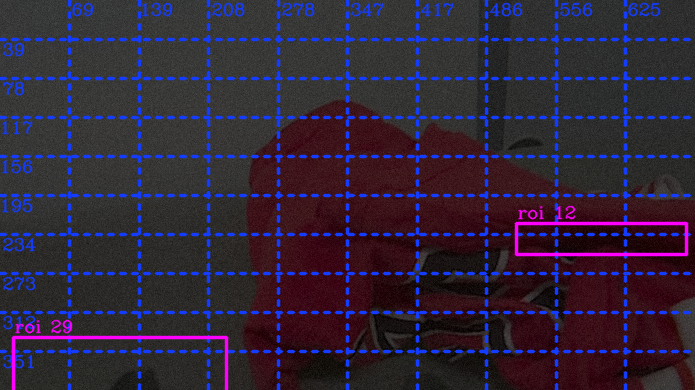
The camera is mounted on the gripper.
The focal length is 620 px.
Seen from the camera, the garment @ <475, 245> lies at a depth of 23.1 centimeters.
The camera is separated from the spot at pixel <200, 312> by 30.6 centimeters.
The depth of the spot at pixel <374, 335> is 25.3 centimeters.
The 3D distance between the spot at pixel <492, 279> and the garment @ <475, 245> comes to 1.4 centimeters.
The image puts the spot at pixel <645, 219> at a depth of 23.0 centimeters.
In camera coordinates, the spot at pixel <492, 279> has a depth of 23.3 centimeters.
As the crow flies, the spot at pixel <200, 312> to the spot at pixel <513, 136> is 47.1 centimeters.
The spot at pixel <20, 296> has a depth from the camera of 33.8 centimeters.
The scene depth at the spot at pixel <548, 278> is 23.1 centimeters.
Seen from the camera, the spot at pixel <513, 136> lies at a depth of 69.2 centimeters.
